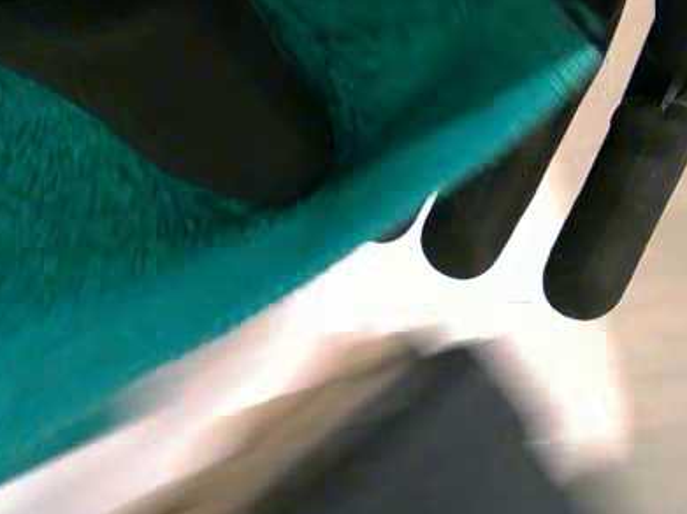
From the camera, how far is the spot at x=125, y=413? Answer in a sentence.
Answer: It's 256 millimeters away.
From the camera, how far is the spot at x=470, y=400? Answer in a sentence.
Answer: It's 270 millimeters away.
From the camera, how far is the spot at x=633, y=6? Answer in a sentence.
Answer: It's 523 millimeters away.
